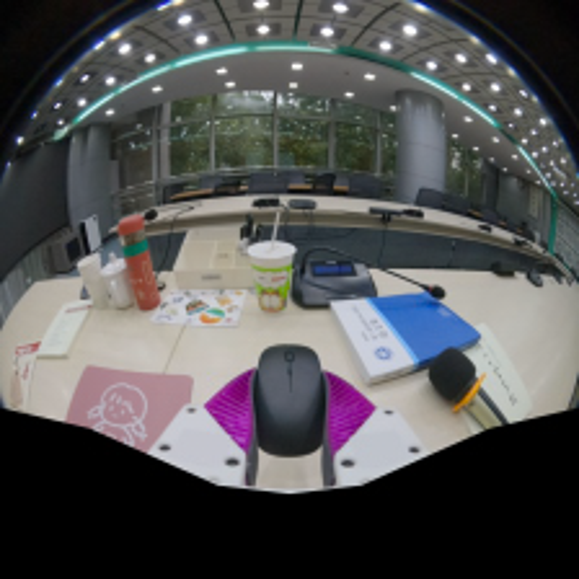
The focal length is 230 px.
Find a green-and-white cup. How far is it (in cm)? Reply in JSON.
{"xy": [272, 272], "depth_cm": 41.4}
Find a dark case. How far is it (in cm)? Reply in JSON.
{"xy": [332, 277], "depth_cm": 52.7}
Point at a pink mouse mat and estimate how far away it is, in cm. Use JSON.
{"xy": [125, 404], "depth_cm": 24.4}
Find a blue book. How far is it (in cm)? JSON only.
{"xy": [409, 329], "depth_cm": 38.5}
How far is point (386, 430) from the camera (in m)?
0.08
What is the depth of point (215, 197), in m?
2.41
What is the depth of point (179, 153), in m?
3.86
